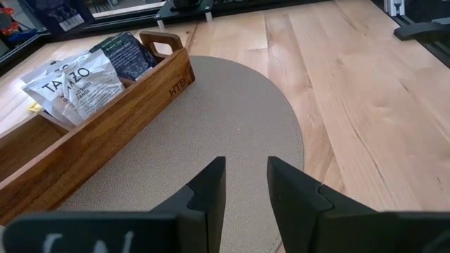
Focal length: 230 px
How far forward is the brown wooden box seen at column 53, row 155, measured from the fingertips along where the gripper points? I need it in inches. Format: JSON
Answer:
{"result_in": 2.9}
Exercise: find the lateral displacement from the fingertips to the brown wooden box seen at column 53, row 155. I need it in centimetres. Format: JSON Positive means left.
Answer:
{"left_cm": 15.7}
